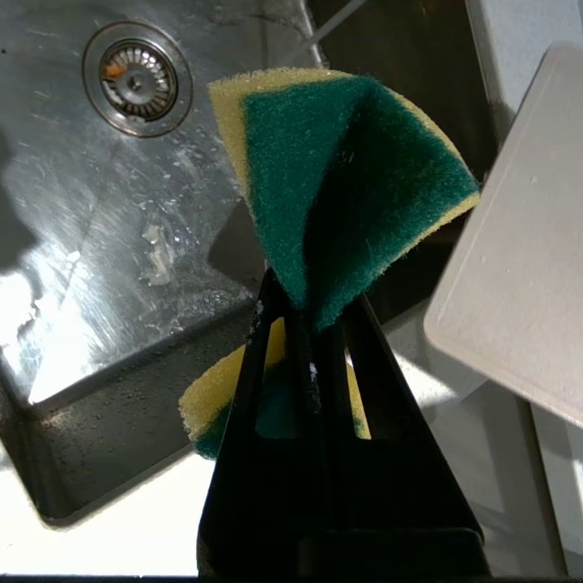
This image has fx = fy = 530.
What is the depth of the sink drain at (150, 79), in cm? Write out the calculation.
Actual size: about 11.3 cm
Endpoints: (83, 79), (190, 79)
Size in pixels = 190 - 83 = 107 px
Depth = focal length * actual size / size in pixels = 530 * 11.3 / 107 = 56.0 cm
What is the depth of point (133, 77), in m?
0.54
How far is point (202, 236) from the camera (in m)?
0.58
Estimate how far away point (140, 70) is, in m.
0.55
